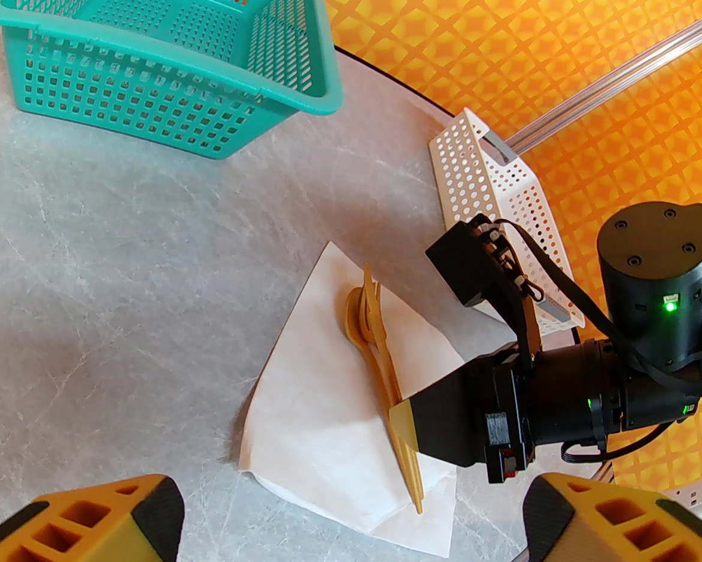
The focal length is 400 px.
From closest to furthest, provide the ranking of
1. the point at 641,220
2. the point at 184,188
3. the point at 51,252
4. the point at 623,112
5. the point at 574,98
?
the point at 641,220, the point at 51,252, the point at 184,188, the point at 623,112, the point at 574,98

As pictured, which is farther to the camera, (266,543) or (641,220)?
(266,543)

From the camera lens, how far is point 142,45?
155 millimetres

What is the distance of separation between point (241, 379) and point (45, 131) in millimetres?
228

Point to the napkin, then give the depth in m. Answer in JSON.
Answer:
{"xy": [316, 407], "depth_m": 0.260}

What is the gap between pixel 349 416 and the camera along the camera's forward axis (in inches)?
10.83

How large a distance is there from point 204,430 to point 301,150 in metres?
0.27

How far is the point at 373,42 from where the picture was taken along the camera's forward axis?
56.0 cm

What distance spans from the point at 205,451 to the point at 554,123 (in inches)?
35.51

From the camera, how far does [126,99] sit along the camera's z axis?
0.21 meters

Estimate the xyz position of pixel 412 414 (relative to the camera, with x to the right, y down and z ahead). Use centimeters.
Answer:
(3.7, 8.0, 23.1)

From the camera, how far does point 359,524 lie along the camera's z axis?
238 mm

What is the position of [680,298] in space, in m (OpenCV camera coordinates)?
(0.130, 0.005, 0.115)

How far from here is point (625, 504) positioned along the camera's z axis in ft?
0.20

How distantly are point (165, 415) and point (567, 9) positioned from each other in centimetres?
80.7

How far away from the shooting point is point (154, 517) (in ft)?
0.24

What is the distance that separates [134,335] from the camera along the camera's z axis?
8.02 inches

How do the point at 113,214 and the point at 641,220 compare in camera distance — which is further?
the point at 113,214
